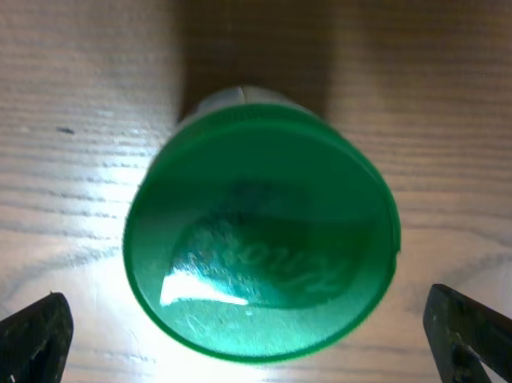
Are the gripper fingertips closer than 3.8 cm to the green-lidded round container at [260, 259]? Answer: Yes
